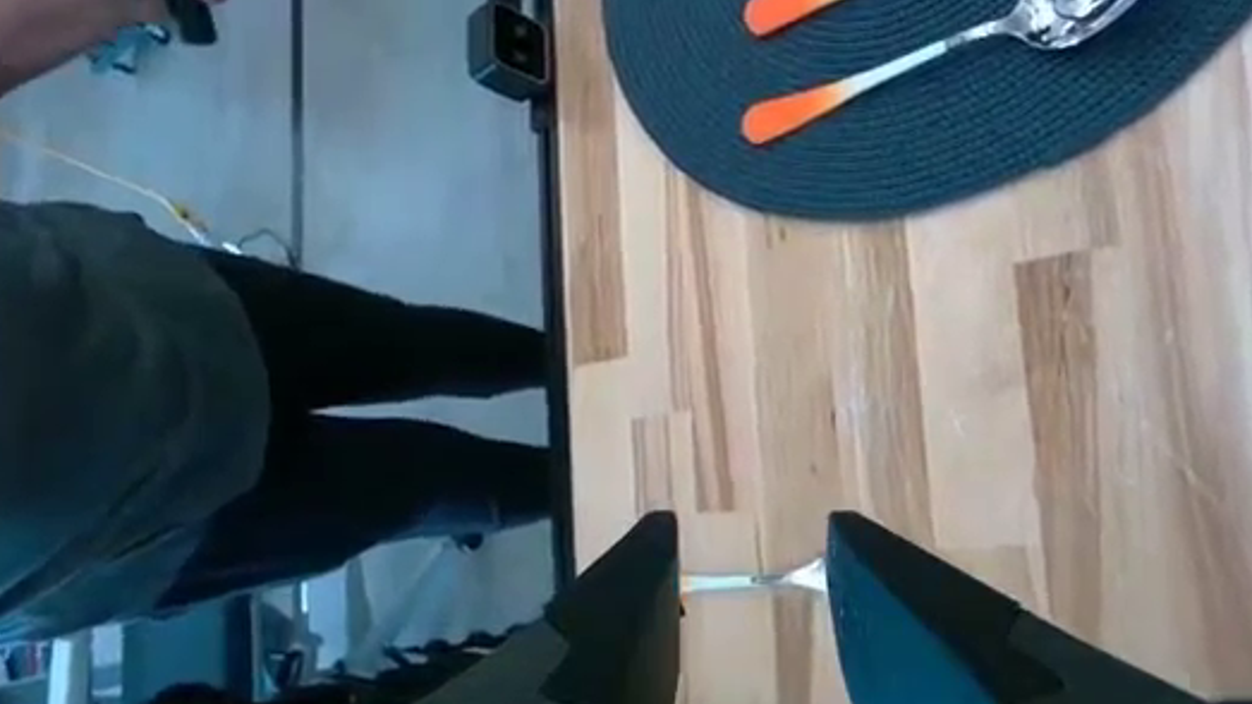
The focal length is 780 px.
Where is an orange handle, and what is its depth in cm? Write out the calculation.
Pixel: (800, 106)
Opposite edges: (744, 127), (846, 100)
Size in the image = √((846 − 744)² + (127 − 100)²) = 106 px
Real size ≈ 5.6 cm
Depth = focal length × real size / size in the image = 780 × 5.6 / 106 = 41.2 cm
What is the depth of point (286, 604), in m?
1.439
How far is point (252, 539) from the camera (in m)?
0.725
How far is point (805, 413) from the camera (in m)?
0.389
